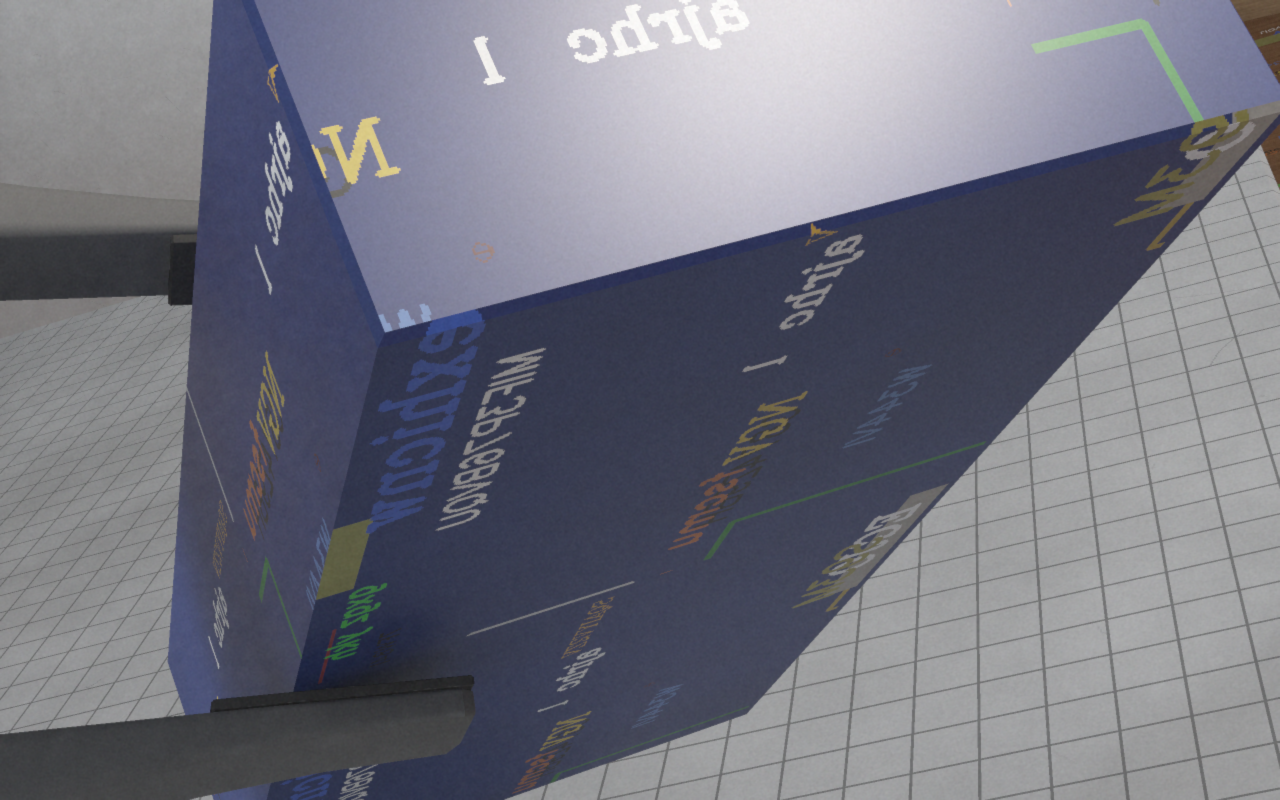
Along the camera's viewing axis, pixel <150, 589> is 602 mm out.
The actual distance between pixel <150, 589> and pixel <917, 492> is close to 383 mm.
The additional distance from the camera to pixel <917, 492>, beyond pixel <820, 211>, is 92 mm.
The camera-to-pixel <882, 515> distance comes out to 270 mm.
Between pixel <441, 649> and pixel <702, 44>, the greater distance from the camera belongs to pixel <441, 649>.
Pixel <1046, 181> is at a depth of 184 mm.
